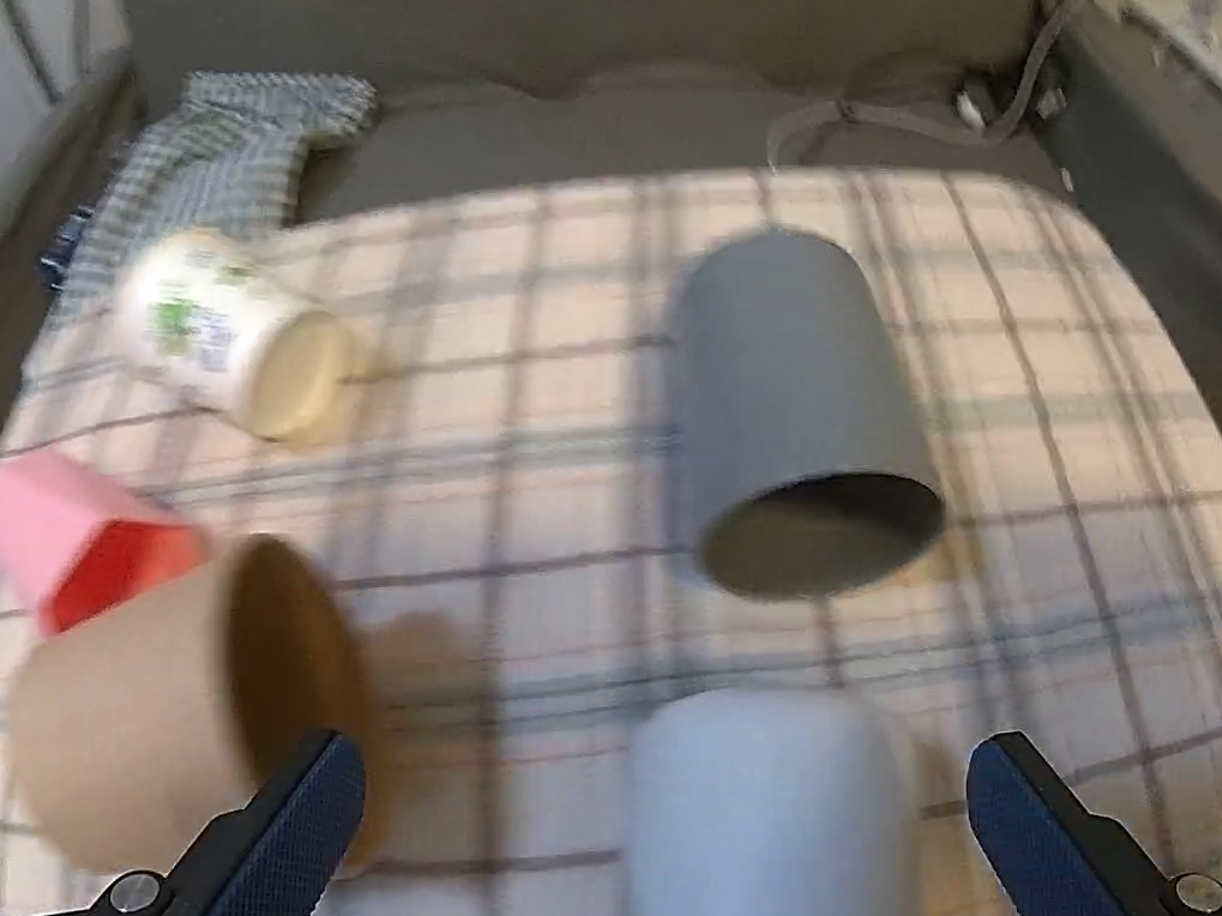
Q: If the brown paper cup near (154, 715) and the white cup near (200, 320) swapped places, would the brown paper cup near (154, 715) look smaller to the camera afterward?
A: yes
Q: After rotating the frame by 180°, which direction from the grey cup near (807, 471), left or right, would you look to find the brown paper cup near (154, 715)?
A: right
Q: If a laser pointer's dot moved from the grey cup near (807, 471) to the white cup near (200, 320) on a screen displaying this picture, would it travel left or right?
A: left
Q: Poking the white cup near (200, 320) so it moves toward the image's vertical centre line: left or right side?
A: left
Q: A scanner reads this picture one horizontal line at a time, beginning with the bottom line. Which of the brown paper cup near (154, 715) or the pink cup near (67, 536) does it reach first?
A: the brown paper cup
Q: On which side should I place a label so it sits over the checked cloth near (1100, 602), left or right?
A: right
